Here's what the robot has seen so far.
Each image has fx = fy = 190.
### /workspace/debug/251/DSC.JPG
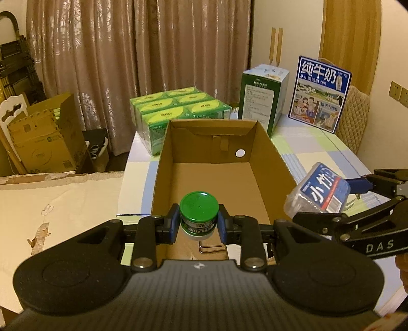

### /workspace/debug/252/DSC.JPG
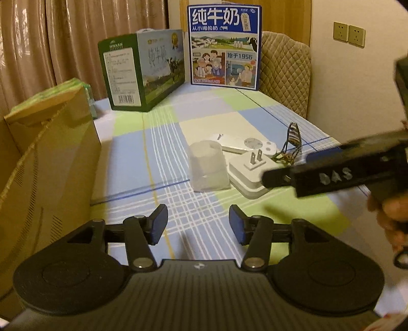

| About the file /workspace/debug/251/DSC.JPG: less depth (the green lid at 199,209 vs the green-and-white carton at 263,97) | the green lid |
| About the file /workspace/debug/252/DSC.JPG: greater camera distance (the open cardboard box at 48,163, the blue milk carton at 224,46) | the blue milk carton |
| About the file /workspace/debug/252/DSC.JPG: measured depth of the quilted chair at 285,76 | 68.1 centimetres |
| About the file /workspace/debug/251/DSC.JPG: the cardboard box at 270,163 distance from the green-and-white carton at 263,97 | 27.0 centimetres |
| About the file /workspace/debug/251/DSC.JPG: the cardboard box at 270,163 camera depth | 36.3 centimetres |
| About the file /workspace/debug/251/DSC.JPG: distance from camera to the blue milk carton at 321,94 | 60.6 centimetres |
